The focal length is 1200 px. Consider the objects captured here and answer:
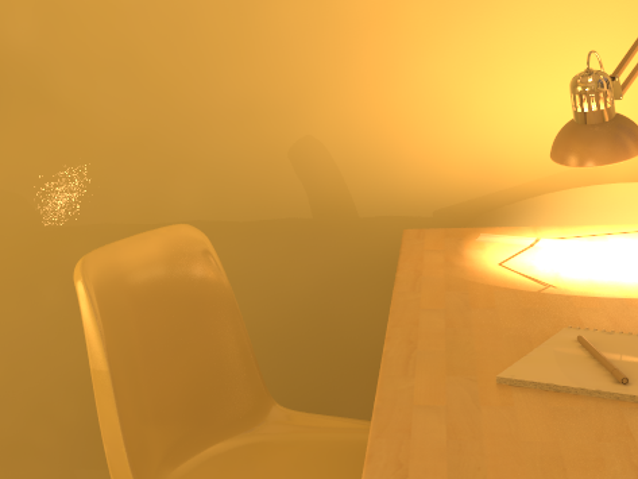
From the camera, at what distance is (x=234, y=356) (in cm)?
202

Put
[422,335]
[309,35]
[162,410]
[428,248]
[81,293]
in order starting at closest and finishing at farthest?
[422,335] < [81,293] < [162,410] < [428,248] < [309,35]

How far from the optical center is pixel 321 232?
2334mm

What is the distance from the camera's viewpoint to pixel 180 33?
2.29 meters

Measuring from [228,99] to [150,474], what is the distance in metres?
0.81

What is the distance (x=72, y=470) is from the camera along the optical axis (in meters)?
2.48

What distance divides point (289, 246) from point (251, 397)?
1.33ft

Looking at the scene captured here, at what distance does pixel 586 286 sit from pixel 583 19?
2.26ft

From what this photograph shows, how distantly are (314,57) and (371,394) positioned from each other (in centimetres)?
67

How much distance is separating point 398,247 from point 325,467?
578mm

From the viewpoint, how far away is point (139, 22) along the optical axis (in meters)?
2.29

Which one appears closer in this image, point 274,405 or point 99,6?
point 274,405

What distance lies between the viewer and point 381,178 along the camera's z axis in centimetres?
230

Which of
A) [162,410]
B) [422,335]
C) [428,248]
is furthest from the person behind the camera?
[428,248]

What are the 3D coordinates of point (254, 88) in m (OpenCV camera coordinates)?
(-0.12, -0.29, 2.29)

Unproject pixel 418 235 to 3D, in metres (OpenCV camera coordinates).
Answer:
(0.17, -0.01, 2.14)

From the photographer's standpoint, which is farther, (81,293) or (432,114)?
(432,114)

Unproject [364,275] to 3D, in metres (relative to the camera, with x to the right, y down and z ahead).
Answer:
(0.09, 0.07, 2.34)

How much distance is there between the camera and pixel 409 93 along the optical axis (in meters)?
2.27

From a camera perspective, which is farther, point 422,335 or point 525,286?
point 525,286

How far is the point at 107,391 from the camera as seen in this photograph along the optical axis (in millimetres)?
1698

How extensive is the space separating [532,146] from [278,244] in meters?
0.51

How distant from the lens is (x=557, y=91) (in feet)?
7.35
